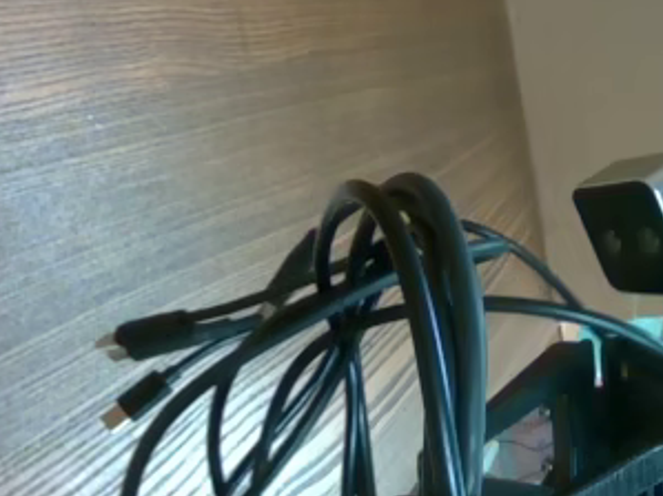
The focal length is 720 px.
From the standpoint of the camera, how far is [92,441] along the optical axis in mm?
325

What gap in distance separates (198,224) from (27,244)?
0.311 ft

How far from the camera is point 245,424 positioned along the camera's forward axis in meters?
0.403

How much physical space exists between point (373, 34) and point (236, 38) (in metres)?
0.160

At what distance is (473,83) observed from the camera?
70.6 cm

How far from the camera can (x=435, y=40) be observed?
63.8 cm

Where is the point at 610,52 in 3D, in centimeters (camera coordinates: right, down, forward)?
(30.5, -21.6, 75.7)

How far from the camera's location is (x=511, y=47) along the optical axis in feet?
2.646

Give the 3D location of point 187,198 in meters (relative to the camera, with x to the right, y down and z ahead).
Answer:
(-0.070, -0.025, 0.381)

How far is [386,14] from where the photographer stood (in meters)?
0.567

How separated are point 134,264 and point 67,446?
3.35 inches

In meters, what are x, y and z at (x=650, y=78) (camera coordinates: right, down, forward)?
(0.347, -0.186, 0.746)

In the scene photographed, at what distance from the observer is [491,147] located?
73.7 centimetres

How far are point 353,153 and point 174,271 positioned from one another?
18.8 centimetres

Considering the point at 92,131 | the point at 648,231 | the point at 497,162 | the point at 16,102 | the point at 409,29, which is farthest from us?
the point at 497,162

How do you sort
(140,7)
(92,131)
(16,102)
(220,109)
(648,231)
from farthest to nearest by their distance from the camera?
(220,109) > (140,7) > (92,131) > (16,102) > (648,231)

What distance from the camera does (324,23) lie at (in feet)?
1.627

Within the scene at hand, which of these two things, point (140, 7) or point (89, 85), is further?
point (140, 7)

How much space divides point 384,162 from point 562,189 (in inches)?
14.56

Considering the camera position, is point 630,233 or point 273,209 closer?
point 630,233

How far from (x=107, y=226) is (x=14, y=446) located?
99 millimetres

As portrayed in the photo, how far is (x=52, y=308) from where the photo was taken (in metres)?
0.315
